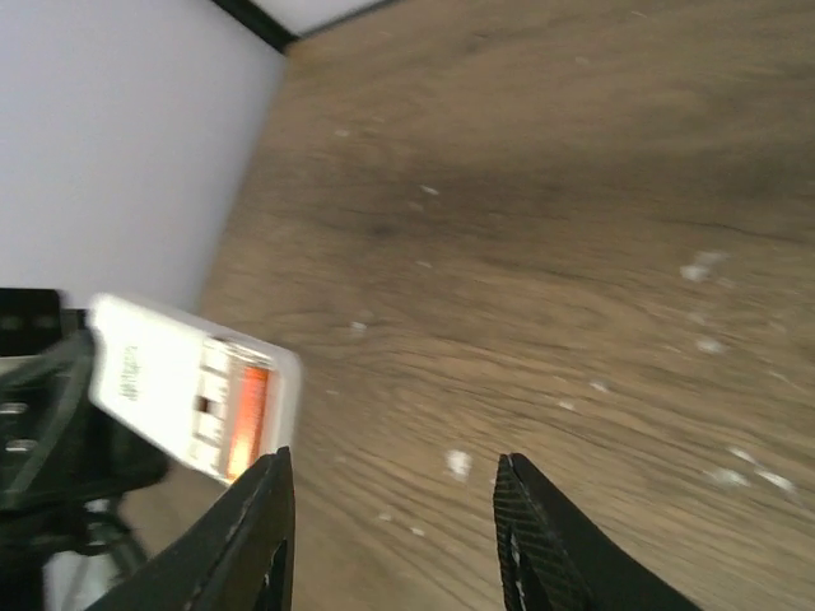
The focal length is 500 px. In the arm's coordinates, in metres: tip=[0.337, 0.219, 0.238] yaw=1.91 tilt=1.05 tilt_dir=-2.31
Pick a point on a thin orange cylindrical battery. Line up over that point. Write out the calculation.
Thin orange cylindrical battery: pixel (245, 448)
Going straight down, the gripper lands at: (694, 515)
Error right in the image: about -0.090 m
Error up in the image: about 0.018 m
Image right, in the arm's axes = (cos(yaw), sin(yaw)) = (cos(1.91), sin(1.91)) = (-0.333, 0.943)
Image up, in the arm's axes = (-sin(yaw), cos(yaw)) = (-0.943, -0.333)
Move = error right * image right + error up * image up = -0.090 * (-0.333, 0.943) + 0.018 * (-0.943, -0.333) = (0.013, -0.091) m
Target = tip + move = (0.337, 0.219) + (0.013, -0.091) = (0.350, 0.128) m
Length of the move = sqrt(0.013^2 + (-0.091)^2) = 0.092 m
Already lined up (within 0.02 m)? 0.092 >= 0.02, so no
